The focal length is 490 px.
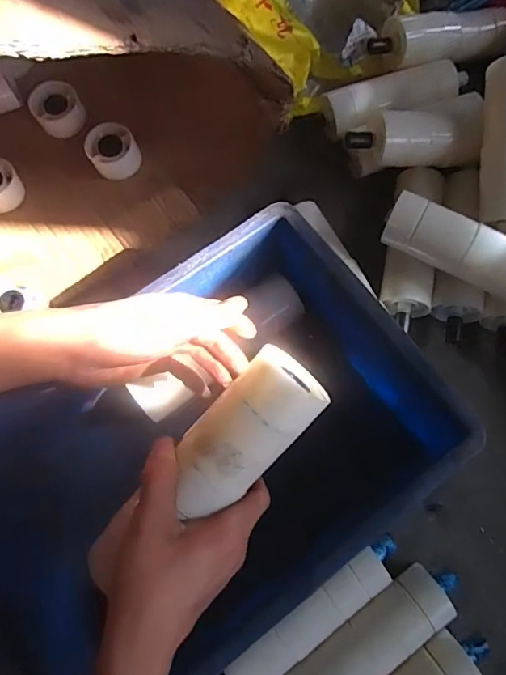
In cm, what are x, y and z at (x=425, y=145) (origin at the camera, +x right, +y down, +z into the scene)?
(20.6, -22.5, 56.7)

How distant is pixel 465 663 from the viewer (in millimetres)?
442

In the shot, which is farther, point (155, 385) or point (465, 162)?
point (465, 162)

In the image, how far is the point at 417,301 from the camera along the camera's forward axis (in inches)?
21.65

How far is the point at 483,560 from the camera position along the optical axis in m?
0.508

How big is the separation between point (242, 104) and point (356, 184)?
0.182 m

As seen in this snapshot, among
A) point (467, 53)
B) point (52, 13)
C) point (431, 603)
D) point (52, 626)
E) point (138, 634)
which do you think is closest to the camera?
point (138, 634)

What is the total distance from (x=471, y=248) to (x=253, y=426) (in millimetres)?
317

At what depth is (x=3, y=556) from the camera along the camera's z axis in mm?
565

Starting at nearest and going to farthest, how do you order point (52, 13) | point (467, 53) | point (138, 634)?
point (138, 634), point (52, 13), point (467, 53)

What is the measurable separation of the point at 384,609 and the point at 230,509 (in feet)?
0.802

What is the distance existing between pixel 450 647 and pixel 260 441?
0.322m

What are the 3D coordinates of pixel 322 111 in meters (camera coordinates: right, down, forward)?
(0.100, -0.309, 0.679)

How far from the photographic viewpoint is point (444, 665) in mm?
445

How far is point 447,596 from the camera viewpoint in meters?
0.459

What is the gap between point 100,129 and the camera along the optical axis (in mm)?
645

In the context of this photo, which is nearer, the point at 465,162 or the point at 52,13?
the point at 52,13

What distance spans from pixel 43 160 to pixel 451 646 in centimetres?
73.4

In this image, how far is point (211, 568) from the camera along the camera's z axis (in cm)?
30.8

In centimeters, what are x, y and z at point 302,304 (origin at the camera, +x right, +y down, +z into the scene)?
(6.0, -3.7, 55.6)

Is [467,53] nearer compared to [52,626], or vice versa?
[52,626]

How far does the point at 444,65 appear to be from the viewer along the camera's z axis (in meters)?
0.640

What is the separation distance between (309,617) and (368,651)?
6.7cm
